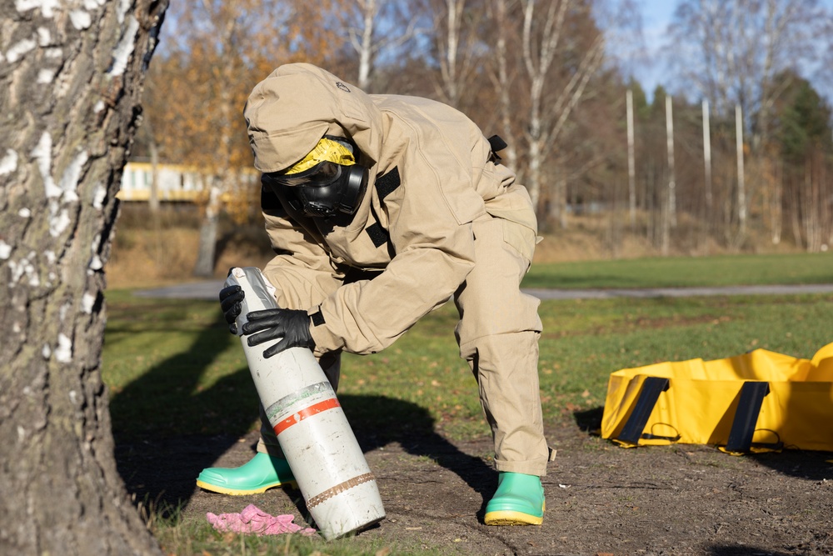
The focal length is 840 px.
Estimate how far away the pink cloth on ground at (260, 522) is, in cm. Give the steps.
Endpoints: (206, 518), (314, 529)
Actual span ≈ 39.0 cm
Span in pixels = √((314 - 206)² + (529 - 518)²) = 109 px
Distance = focal length × actual span / span in pixels = 840 × 39.0 / 109 = 300.6 cm
